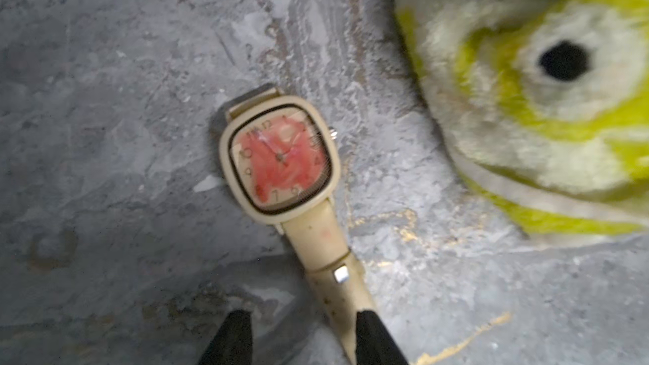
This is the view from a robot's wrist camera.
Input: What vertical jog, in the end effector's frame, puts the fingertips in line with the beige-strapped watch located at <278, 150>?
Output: 3.9 centimetres up
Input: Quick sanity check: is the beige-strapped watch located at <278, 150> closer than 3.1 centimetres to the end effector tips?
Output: no
